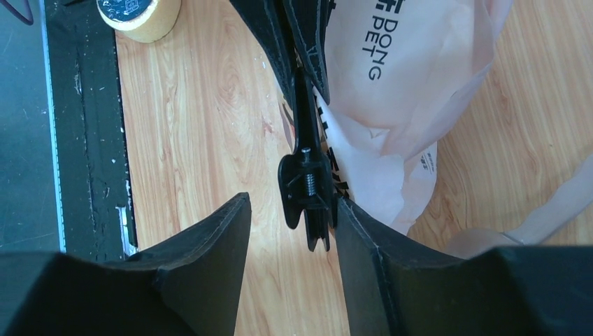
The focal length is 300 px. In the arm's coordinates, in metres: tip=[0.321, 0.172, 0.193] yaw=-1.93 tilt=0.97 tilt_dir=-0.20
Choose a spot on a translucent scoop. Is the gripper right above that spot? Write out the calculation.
Translucent scoop: at (474, 241)
Spot straight below the gripper: (281, 202)
Error right in the image ≈ 0.130 m
Error up in the image ≈ -0.038 m
Image right, in the arm's axes = (cos(yaw), sin(yaw)) = (cos(-1.93), sin(-1.93)) = (-0.352, -0.936)
Image up, in the arm's axes = (-sin(yaw), cos(yaw)) = (0.936, -0.352)
Move = error right · image right + error up · image up = 0.130 · (-0.352, -0.936) + (-0.038) · (0.936, -0.352) = (-0.081, -0.108) m
Target = tip + move = (0.321, 0.172) + (-0.081, -0.108) = (0.240, 0.064) m
Distance to move = √((-0.081)² + (-0.108)²) = 0.135 m
Lined up (within 0.02 m)? 0.135 ≥ 0.02, so no
